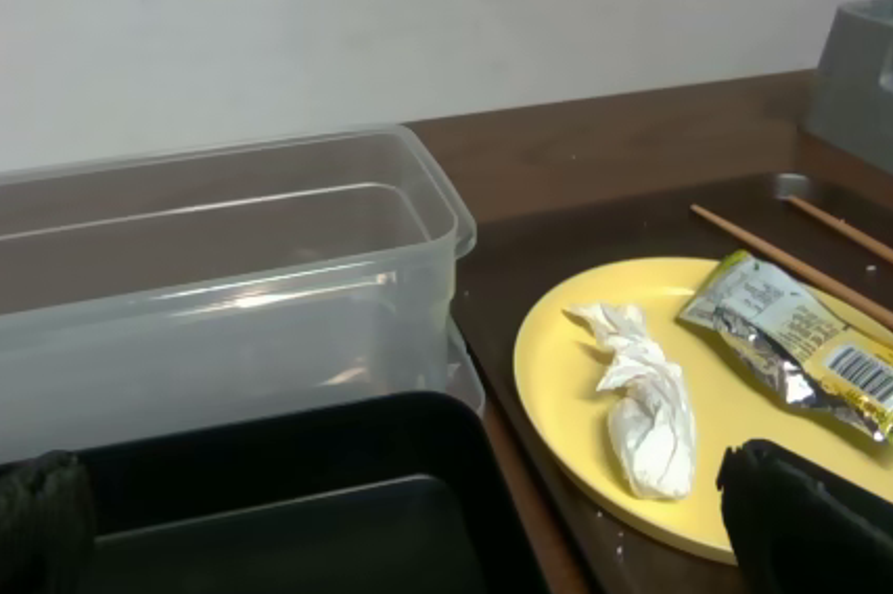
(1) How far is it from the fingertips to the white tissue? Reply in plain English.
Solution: Approximately 20.6 centimeters.
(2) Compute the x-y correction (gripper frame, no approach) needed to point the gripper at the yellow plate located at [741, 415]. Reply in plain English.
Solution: Move the gripper 15.4 centimeters to the right and 13.3 centimeters down.
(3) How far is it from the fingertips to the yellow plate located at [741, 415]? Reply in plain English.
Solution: Approximately 26.5 centimeters.
